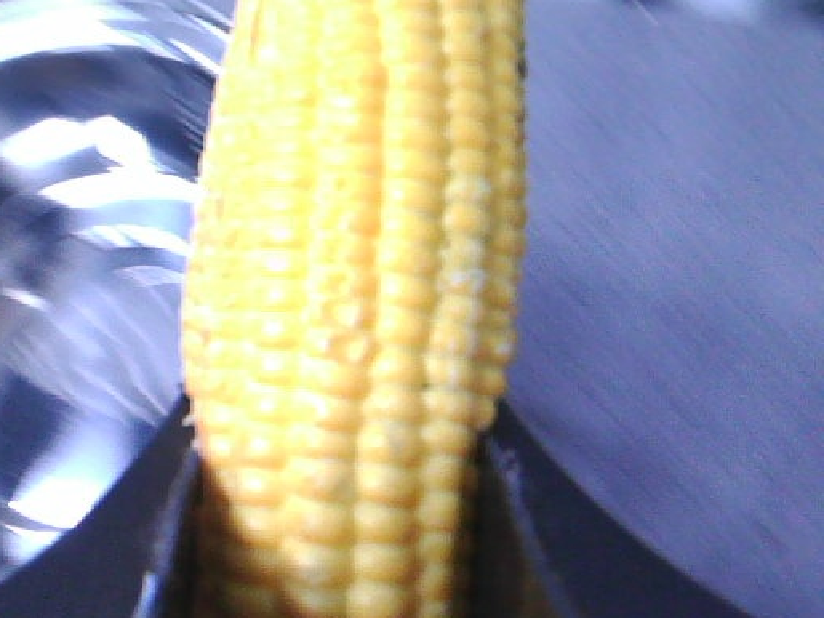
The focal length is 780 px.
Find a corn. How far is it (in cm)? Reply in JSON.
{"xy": [352, 274], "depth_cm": 8.4}
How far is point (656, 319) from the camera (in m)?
0.343
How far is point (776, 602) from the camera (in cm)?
27.6
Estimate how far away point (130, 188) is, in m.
0.364
